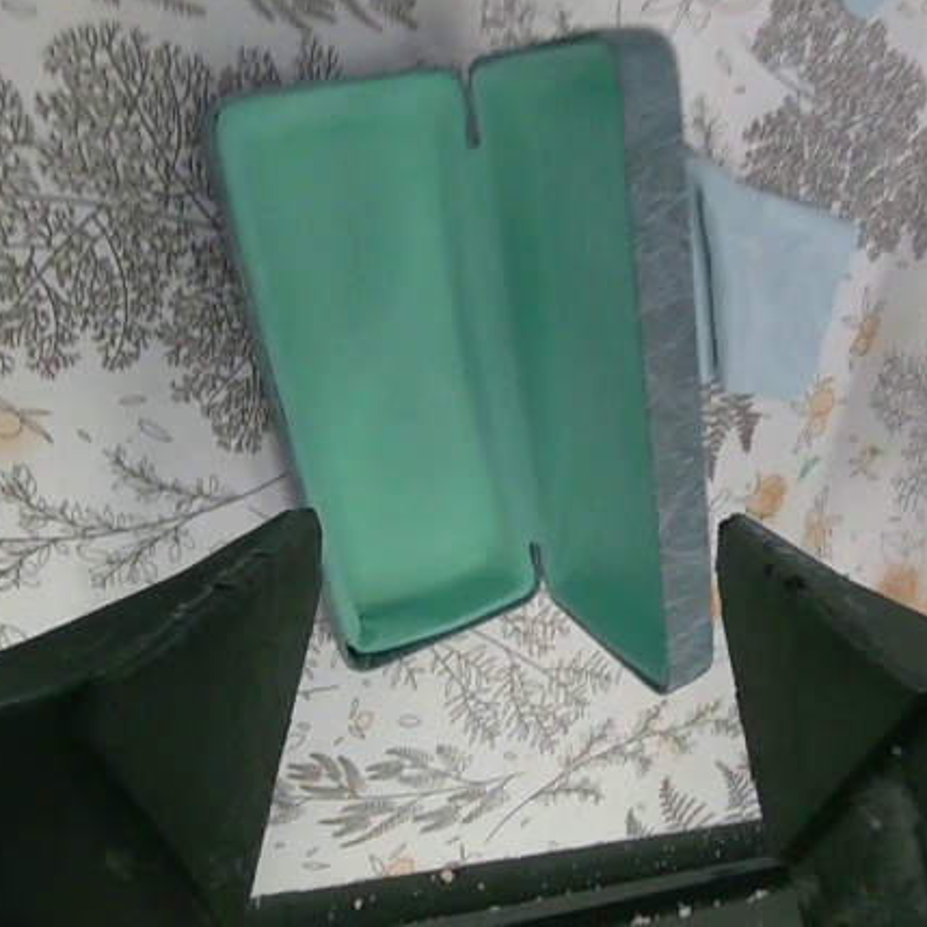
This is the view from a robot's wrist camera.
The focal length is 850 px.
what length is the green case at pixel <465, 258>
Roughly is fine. 16 centimetres
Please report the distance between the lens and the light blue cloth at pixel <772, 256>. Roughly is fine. 30 centimetres
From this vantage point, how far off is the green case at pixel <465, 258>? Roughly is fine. 24 centimetres
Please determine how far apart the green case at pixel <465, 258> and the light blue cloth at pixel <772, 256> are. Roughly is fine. 12 centimetres
